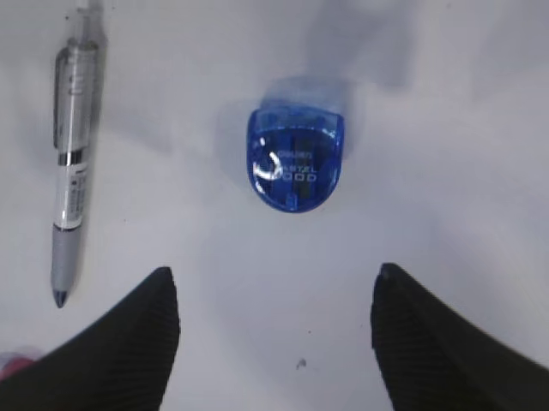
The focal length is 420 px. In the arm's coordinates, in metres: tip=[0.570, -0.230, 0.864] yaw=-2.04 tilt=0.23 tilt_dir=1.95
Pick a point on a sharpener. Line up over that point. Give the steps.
Sharpener: at (296, 169)
Going straight down, the gripper lands at: (288, 187)
Error right in the image ≈ 0.002 m
Error up in the image ≈ 0.008 m
Image right, in the arm's axes = (cos(yaw), sin(yaw)) = (cos(-2.04), sin(-2.04)) = (-0.452, -0.892)
Image up, in the arm's axes = (-sin(yaw), cos(yaw)) = (0.892, -0.452)
Move = error right * image right + error up * image up = 0.002 * (-0.452, -0.892) + 0.008 * (0.892, -0.452) = (0.006, -0.005) m
Target = tip + move = (0.570, -0.230) + (0.006, -0.005) = (0.576, -0.235) m
Distance to move = sqrt(0.006^2 + (-0.005)^2) = 0.008 m
Already lined up (within 0.02 m)? 0.008 < 0.02, so yes
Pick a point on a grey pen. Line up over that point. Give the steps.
Grey pen: at (73, 163)
Going straight down, the gripper lands at: (288, 187)
Error right in the image ≈ -0.093 m
Error up in the image ≈ -0.003 m
Image right, in the arm's axes = (cos(yaw), sin(yaw)) = (cos(-2.04), sin(-2.04)) = (-0.452, -0.892)
Image up, in the arm's axes = (-sin(yaw), cos(yaw)) = (0.892, -0.452)
Move = error right * image right + error up * image up = -0.093 * (-0.452, -0.892) + (-0.003) * (0.892, -0.452) = (0.039, 0.084) m
Target = tip + move = (0.570, -0.230) + (0.039, 0.084) = (0.609, -0.146) m
Distance to move = sqrt(0.039^2 + 0.084^2) = 0.093 m
Already lined up (within 0.02 m)? 0.093 >= 0.02, so no
